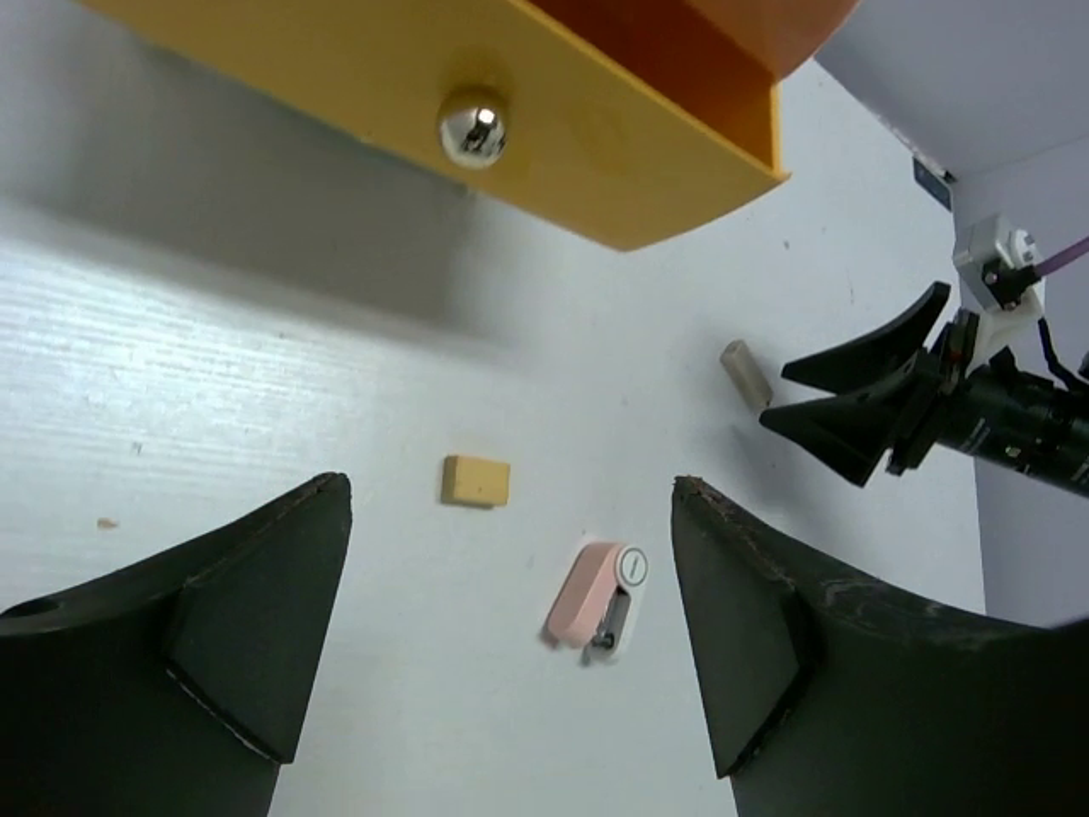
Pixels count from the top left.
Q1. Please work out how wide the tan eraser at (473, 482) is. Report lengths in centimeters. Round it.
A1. In reality, the tan eraser at (473, 482) is 3 centimeters wide.

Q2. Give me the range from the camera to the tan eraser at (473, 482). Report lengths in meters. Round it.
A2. The distance between the lens and the tan eraser at (473, 482) is 0.33 meters.

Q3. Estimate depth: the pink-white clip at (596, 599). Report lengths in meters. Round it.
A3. The camera sees the pink-white clip at (596, 599) at a depth of 0.36 meters.

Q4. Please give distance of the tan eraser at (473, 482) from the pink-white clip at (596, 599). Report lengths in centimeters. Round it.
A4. The straight-line distance between the tan eraser at (473, 482) and the pink-white clip at (596, 599) is 9 centimeters.

